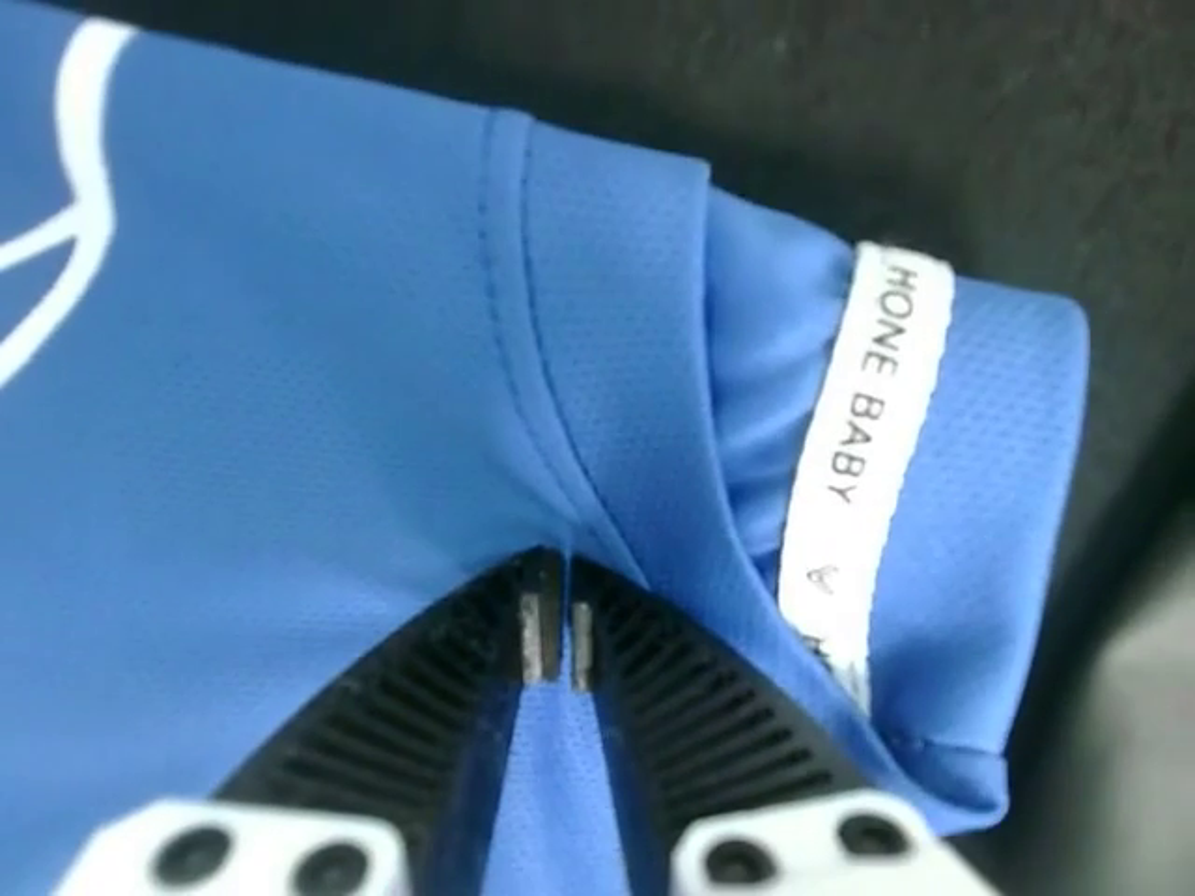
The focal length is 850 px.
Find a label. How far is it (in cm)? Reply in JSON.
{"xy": [850, 476], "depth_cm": 11.4}
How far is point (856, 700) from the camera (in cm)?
12.1
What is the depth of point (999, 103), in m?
0.11
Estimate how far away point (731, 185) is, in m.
0.12
